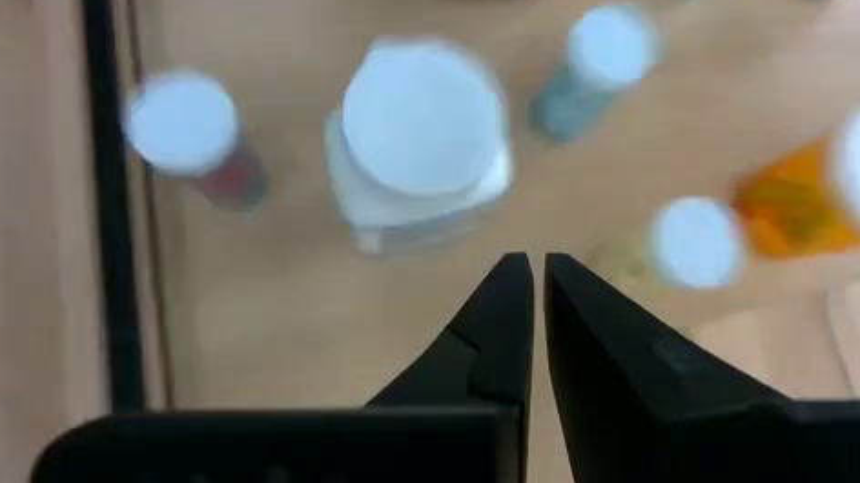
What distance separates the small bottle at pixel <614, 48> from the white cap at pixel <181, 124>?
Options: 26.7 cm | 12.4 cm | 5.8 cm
12.4 cm
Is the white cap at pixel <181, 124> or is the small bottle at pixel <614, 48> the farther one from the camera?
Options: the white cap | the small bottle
the small bottle
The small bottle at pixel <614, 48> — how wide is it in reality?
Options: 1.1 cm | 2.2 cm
2.2 cm
